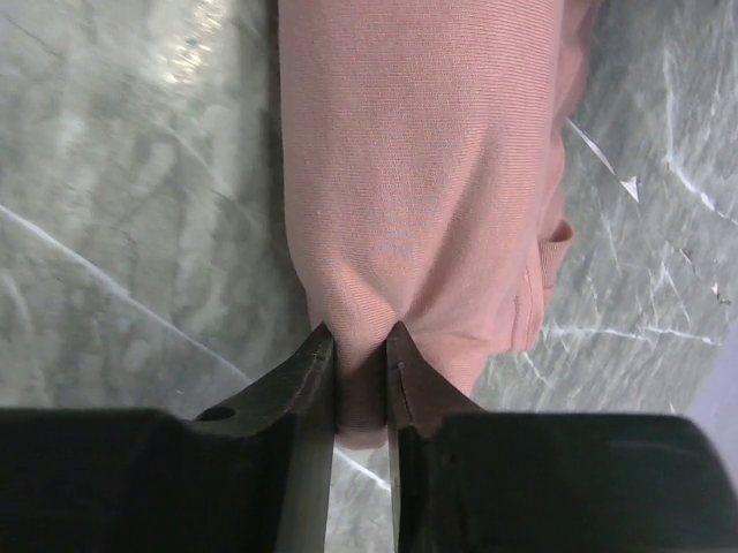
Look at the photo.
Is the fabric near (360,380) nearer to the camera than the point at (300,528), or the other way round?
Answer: The point at (300,528).
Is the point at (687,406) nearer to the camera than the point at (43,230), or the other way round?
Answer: The point at (43,230).
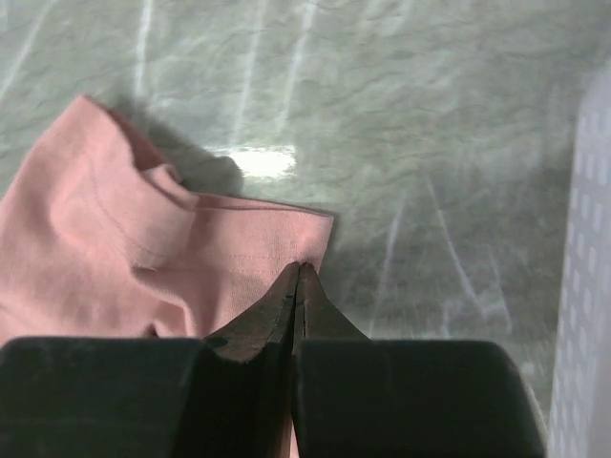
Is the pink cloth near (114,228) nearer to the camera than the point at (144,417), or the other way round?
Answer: The point at (144,417).
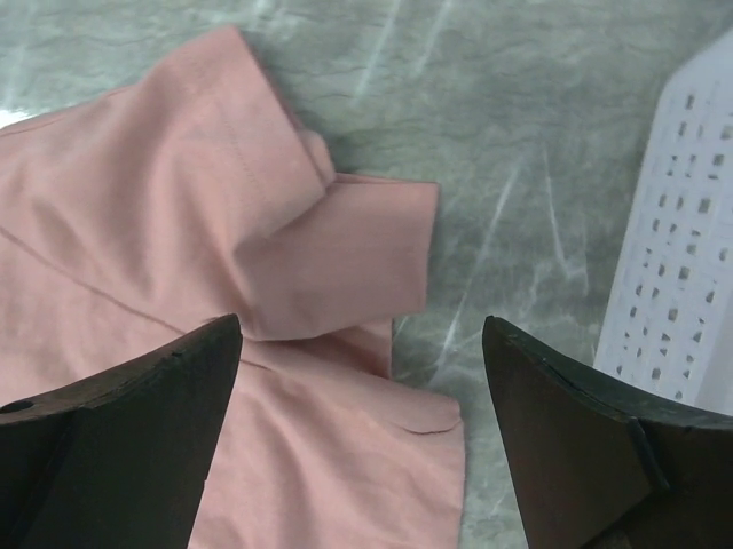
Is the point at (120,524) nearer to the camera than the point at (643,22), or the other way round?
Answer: The point at (120,524).
